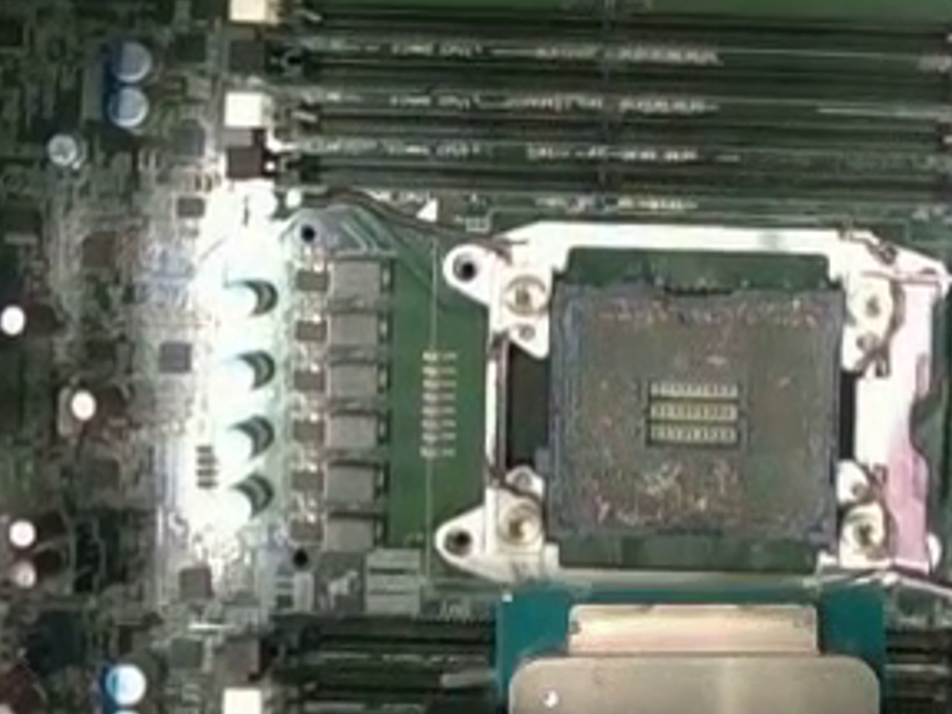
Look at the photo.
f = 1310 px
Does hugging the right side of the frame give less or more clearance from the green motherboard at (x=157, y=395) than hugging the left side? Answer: more
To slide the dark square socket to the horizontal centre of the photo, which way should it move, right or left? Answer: left
